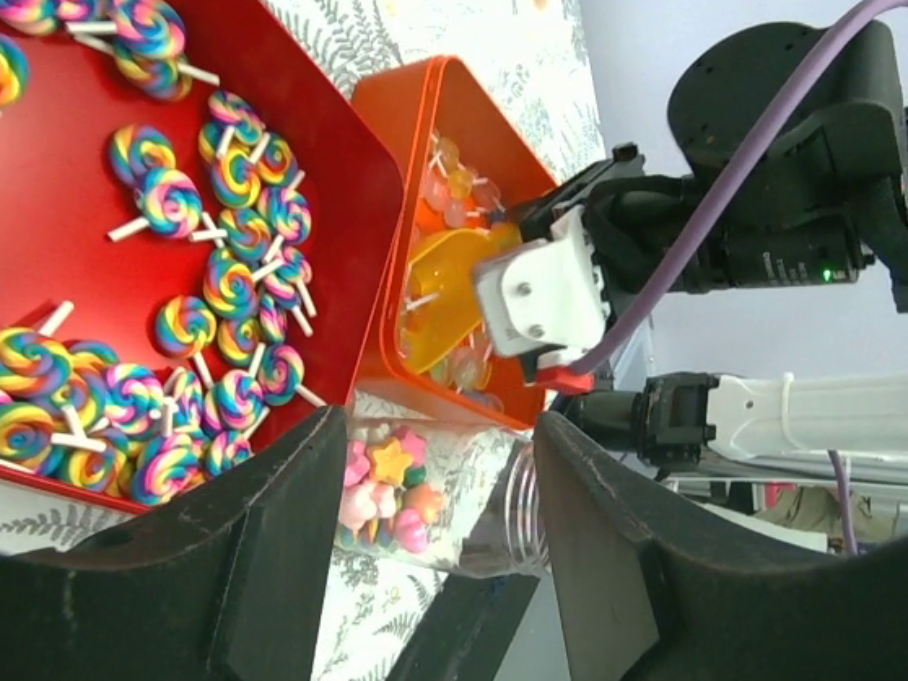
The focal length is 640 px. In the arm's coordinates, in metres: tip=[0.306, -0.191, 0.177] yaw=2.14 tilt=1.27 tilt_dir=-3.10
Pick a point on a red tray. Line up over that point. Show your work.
Red tray: at (31, 201)
Going straight down, the gripper lands at: (103, 416)
Offset right in the image: about -0.023 m
Offset up in the image: about 0.074 m
Image right, in the arm's axes = (cos(yaw), sin(yaw)) = (cos(2.14), sin(2.14)) = (-0.539, 0.842)
Image up, in the arm's axes = (-sin(yaw), cos(yaw)) = (-0.842, -0.539)
Move = offset right * image right + offset up * image up = -0.023 * (-0.539, 0.842) + 0.074 * (-0.842, -0.539) = (-0.050, -0.059) m
New position = tip + move = (0.306, -0.191) + (-0.050, -0.059) = (0.256, -0.250) m
Length of the move = sqrt((-0.050)^2 + (-0.059)^2) = 0.077 m
Lined up before moving (within 0.02 m)? 0.077 >= 0.02, so no
